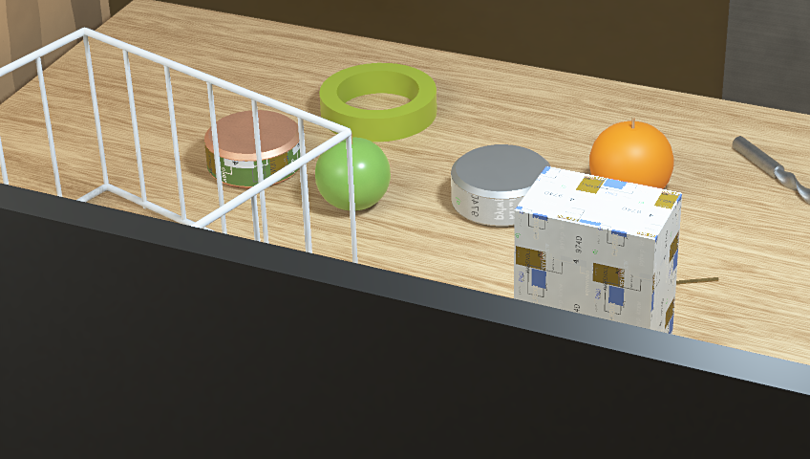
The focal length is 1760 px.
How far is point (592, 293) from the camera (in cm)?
119.2
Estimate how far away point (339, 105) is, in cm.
159.2
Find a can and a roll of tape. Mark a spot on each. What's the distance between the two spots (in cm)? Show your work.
Can: at (494, 183), depth ≈ 145.1 cm
Roll of tape: at (379, 83), depth ≈ 165.4 cm
Gap in the image plane ≈ 13.9 cm
Depth gap = 165.4 − 145.1 = 20.3 cm
Straight-line distance = √(gap in the image plane² + depth gap²) = √(13.9² + 20.3²) = 24.6 cm
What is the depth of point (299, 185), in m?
1.525
